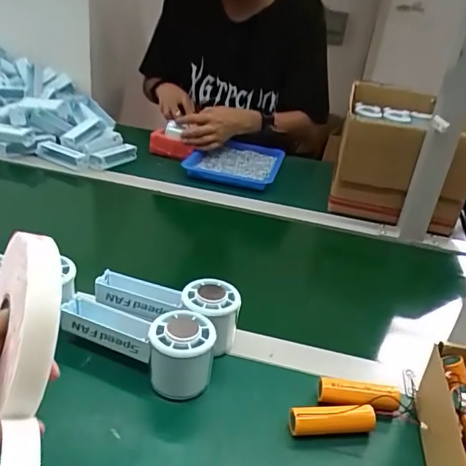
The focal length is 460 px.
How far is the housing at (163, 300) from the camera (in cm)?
48.1
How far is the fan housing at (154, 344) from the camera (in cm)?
42.8
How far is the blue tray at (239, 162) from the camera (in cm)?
95.4
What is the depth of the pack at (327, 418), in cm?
39.1
